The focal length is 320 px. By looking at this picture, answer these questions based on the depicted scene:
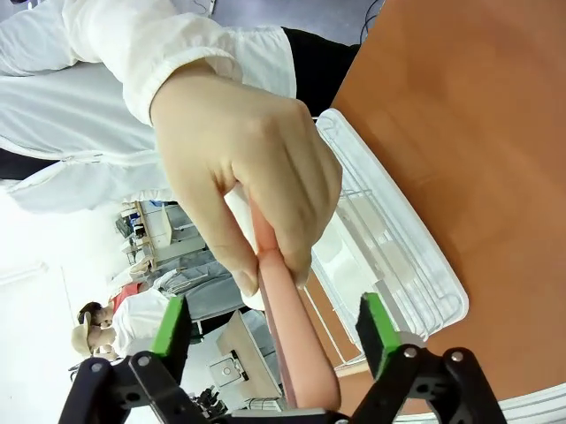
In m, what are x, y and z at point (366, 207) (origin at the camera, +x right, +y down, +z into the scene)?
(0.119, -0.016, 0.452)

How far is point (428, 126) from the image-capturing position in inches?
15.92

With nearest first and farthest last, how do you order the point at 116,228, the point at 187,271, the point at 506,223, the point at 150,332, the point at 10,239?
the point at 506,223 → the point at 150,332 → the point at 187,271 → the point at 10,239 → the point at 116,228

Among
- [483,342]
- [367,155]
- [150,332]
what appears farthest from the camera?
[150,332]

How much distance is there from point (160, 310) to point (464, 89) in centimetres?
172.4

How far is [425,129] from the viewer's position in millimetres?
410

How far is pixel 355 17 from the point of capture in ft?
4.063

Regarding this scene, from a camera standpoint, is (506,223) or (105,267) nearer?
(506,223)

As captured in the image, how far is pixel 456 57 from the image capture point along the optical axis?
0.330m

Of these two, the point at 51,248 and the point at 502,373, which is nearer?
the point at 502,373

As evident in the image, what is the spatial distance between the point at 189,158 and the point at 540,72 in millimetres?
364

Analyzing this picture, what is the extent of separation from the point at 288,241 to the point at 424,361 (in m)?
0.114

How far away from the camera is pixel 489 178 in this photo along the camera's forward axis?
1.124 ft

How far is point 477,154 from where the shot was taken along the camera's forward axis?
1.147 ft

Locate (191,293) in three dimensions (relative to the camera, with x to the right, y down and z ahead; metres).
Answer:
(-0.509, 0.419, 1.700)

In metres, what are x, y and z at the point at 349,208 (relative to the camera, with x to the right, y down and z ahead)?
(0.091, -0.014, 0.437)

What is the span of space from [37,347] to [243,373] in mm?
3005

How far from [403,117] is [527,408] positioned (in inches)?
21.33

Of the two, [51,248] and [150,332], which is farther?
[51,248]

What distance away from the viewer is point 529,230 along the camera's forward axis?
306 mm

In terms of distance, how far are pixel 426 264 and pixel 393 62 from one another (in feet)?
0.995

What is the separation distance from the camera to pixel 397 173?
47.8 cm

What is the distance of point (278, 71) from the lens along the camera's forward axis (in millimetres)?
635
